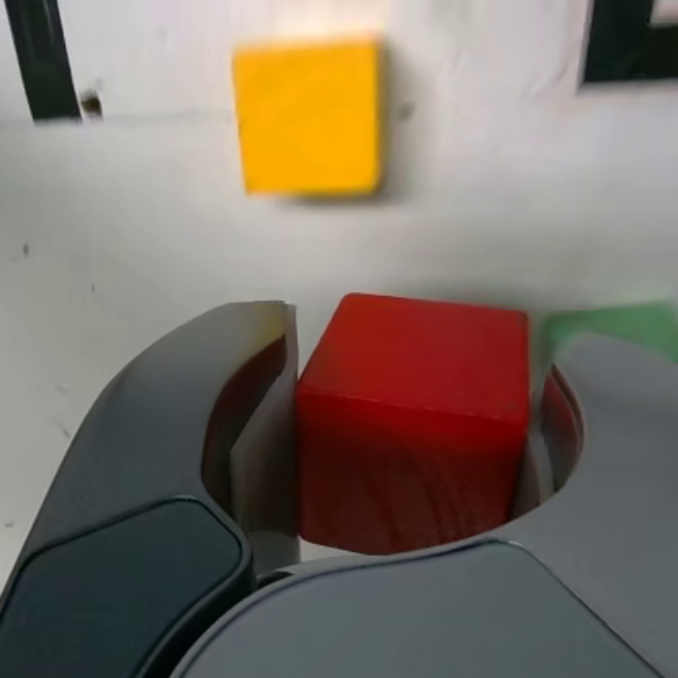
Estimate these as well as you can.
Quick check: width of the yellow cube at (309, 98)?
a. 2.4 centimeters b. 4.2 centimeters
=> b. 4.2 centimeters
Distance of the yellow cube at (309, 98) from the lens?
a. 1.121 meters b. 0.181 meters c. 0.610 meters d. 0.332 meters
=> b. 0.181 meters
